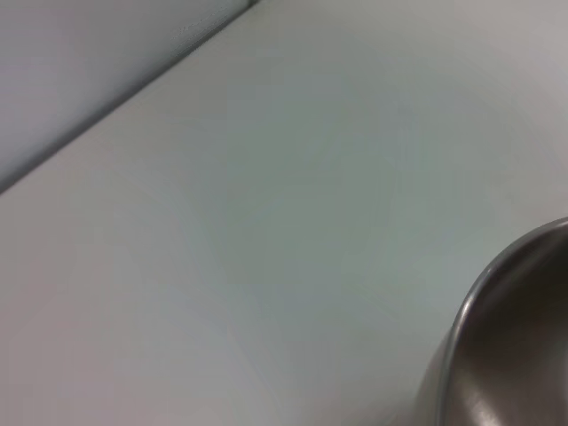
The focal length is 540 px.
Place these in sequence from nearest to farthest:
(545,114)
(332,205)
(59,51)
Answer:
1. (59,51)
2. (332,205)
3. (545,114)

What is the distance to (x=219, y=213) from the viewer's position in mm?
339

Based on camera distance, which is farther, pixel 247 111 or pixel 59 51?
pixel 247 111

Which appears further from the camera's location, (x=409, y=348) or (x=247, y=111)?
(x=247, y=111)

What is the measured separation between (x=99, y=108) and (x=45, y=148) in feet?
0.145

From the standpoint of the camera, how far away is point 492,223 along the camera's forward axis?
0.353 meters

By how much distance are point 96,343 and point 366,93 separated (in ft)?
0.847

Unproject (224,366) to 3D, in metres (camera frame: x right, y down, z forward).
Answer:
(-0.028, 0.080, 0.286)

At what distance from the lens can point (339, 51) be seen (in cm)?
43.4

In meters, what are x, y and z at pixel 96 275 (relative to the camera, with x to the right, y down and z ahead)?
(-0.103, 0.034, 0.309)

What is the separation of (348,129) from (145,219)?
0.157m

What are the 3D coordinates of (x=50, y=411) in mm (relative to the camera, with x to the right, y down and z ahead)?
(-111, 96, 266)

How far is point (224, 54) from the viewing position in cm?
41.8

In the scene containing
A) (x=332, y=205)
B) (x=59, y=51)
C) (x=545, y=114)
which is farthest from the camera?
(x=545, y=114)

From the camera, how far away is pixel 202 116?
38.3cm

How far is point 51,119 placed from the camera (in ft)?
1.072

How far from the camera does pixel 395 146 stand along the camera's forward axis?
0.382 m

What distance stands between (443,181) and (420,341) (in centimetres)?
11.8

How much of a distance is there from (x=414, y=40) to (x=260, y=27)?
0.418 ft

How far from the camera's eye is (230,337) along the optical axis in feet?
0.970

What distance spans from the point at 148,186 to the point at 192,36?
0.127 meters

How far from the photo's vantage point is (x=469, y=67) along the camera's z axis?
43.6 centimetres
